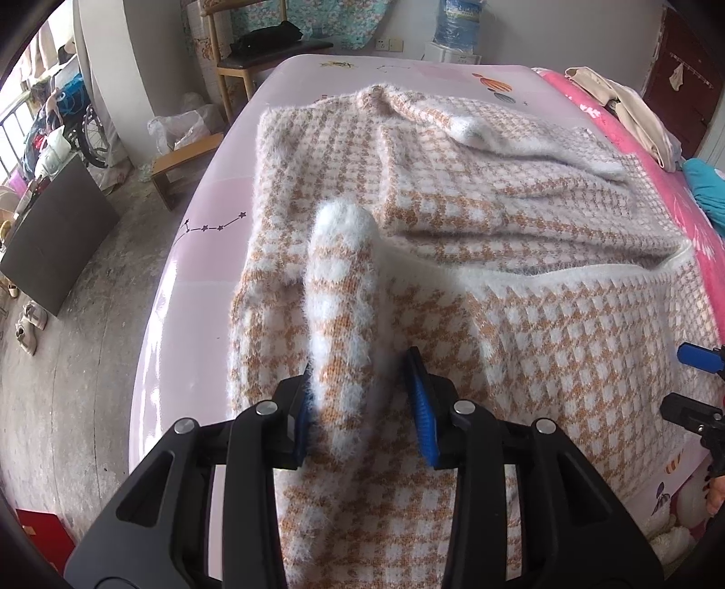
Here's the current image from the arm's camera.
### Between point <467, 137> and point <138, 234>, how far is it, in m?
Taking depth into account, point <138, 234> and point <467, 137> are 1.145m apart.

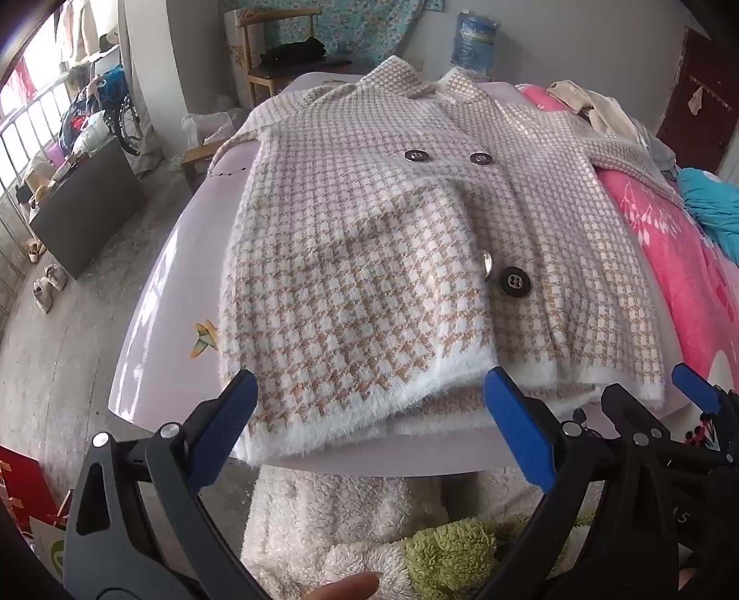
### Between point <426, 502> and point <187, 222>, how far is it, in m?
Taking depth into account, point <187, 222> and point <426, 502> are 0.341m apart.

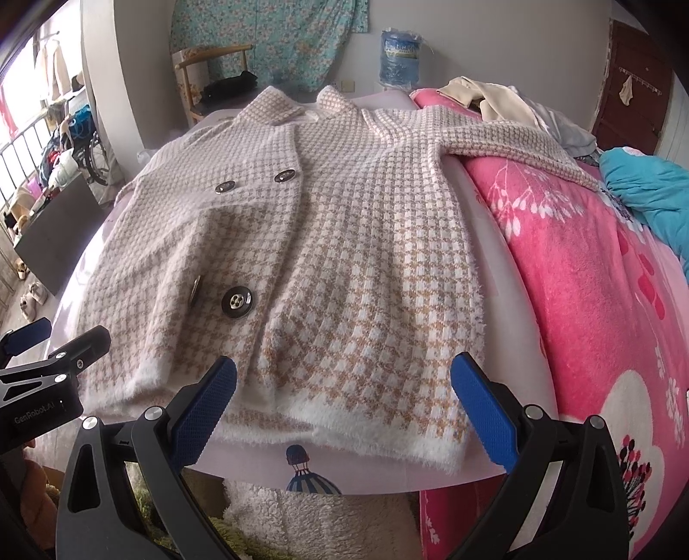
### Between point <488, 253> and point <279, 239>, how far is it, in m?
Taking depth into account, point <279, 239> and point <488, 253> are 0.201m apart.

